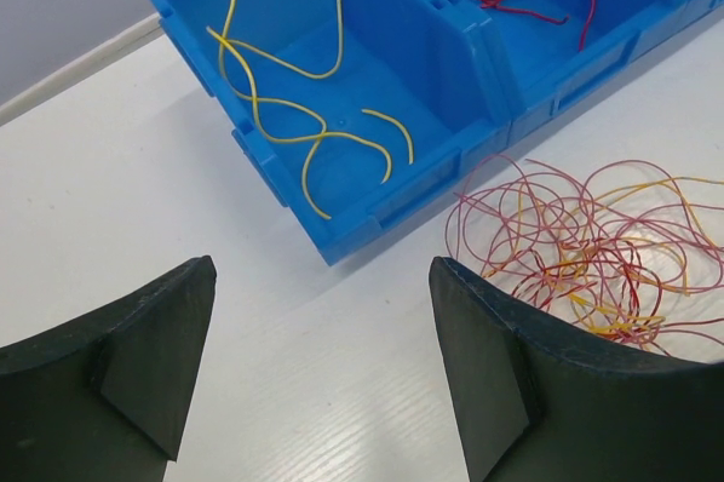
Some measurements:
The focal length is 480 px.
With the gripper as reference, the blue plastic bin at x=472, y=76 sits to the right.
In the pointing direction, the distance still to close between the jaws and the blue plastic bin at x=472, y=76 is 17 centimetres.
